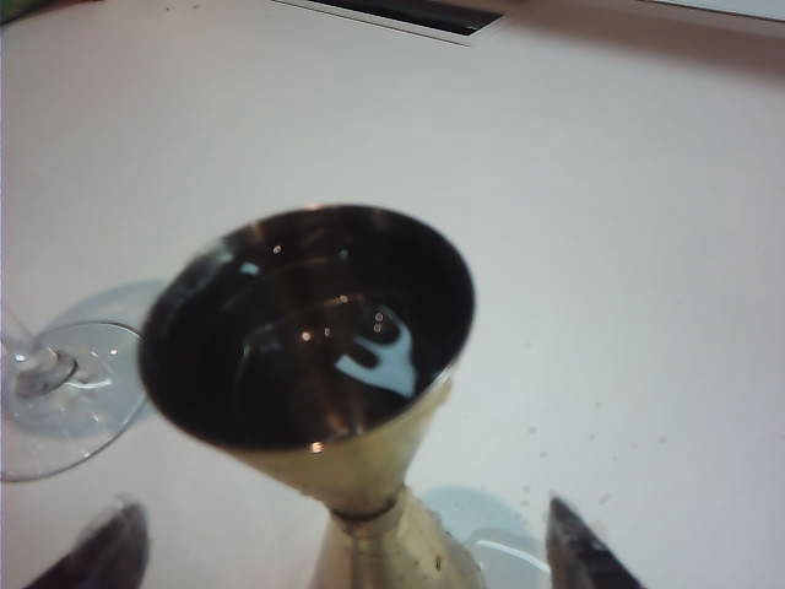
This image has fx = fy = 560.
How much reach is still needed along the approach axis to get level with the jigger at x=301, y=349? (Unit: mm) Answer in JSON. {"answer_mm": 9}
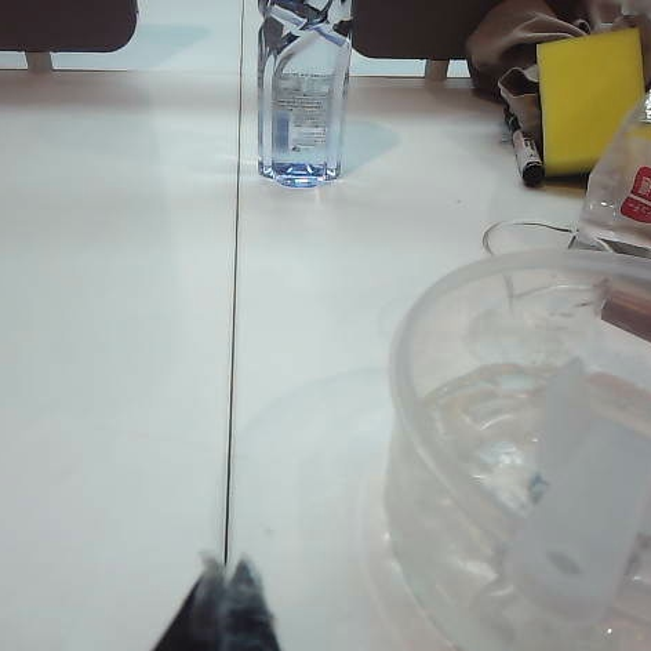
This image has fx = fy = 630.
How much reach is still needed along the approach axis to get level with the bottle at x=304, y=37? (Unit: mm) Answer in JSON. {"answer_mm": 365}
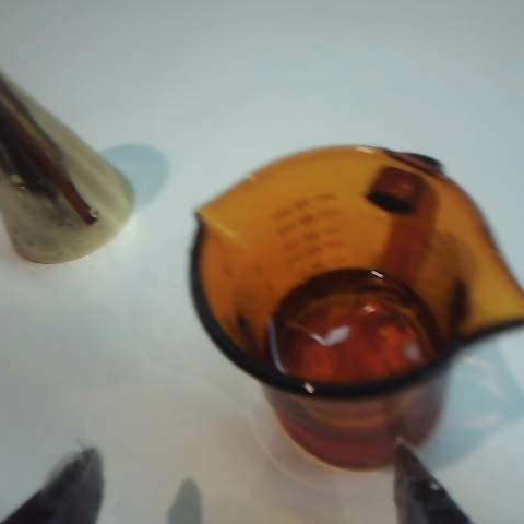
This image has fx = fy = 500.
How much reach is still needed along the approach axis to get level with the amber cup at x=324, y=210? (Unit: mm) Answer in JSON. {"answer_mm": 53}
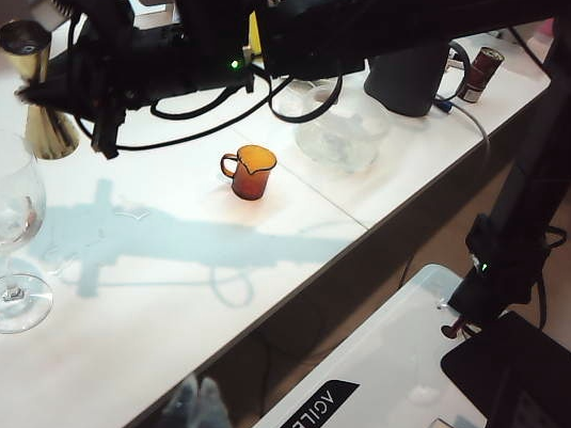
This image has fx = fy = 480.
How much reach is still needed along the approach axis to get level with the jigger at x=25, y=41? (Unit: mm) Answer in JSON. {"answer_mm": 328}
